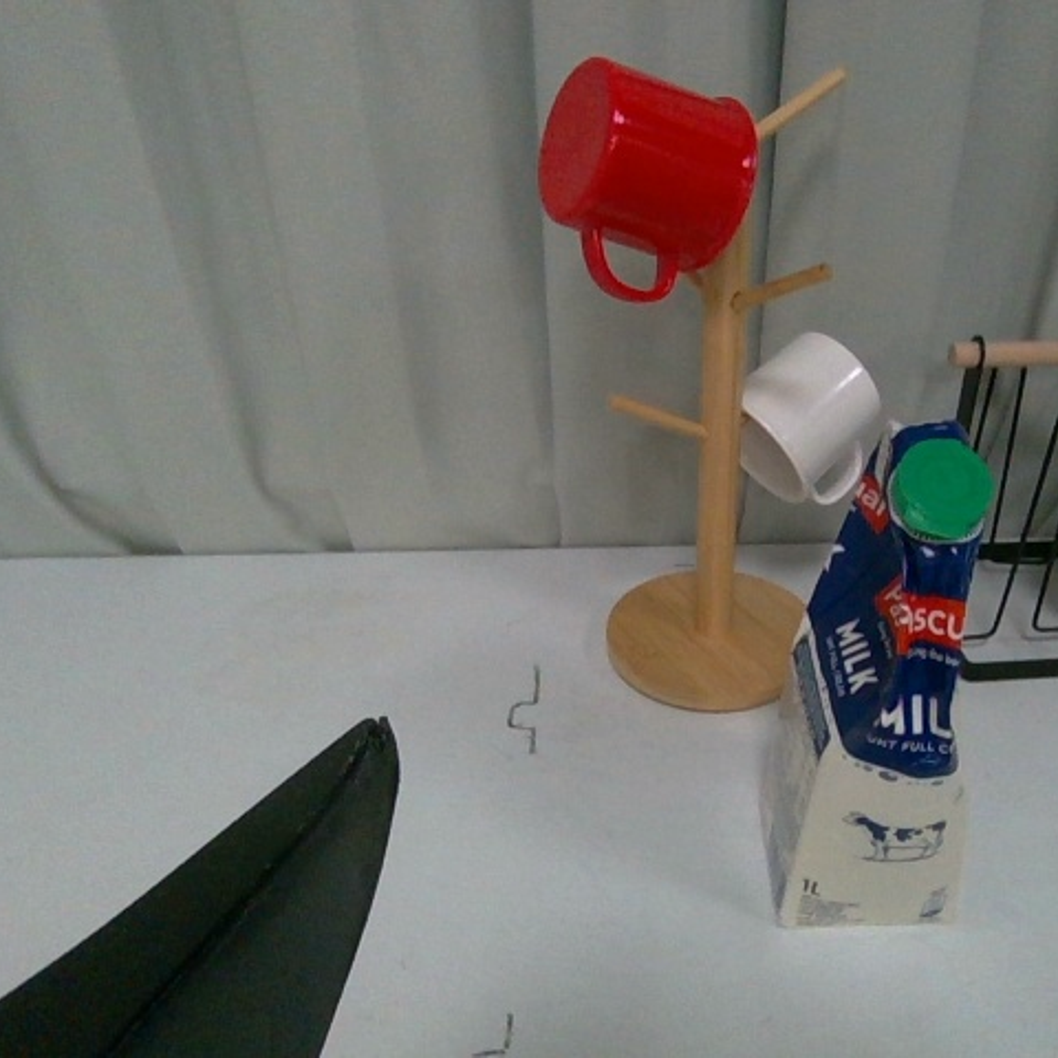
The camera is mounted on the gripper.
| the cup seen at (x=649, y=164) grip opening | 8.7 centimetres |
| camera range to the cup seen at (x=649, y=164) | 33.3 centimetres |
